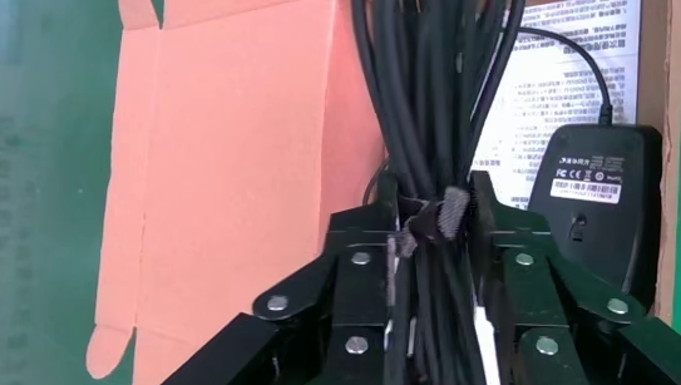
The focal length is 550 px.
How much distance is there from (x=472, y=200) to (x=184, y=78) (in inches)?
11.67

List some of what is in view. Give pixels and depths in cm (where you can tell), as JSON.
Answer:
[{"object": "printed sheet", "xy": [552, 85], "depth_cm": 25.9}, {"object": "mouse", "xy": [602, 198]}, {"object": "data cable", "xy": [439, 35]}]

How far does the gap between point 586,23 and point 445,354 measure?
0.608 feet

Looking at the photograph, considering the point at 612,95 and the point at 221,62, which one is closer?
the point at 612,95

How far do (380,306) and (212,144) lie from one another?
0.285 meters

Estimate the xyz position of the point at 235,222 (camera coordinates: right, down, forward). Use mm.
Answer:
(-65, 19, 352)

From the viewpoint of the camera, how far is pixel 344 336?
9.8 cm

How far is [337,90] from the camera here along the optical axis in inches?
12.00

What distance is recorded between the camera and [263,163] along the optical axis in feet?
1.100

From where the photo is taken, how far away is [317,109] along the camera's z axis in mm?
307

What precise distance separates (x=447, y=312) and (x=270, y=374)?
0.202ft

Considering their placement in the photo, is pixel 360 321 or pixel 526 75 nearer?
pixel 360 321

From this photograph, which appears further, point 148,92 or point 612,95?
point 148,92

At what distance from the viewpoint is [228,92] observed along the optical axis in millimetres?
361

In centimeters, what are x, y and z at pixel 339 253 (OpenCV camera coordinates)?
(0.0, 1.4, 12.6)

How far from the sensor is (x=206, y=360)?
0.097 m

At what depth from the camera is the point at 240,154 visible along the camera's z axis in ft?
1.152

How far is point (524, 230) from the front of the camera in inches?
5.12
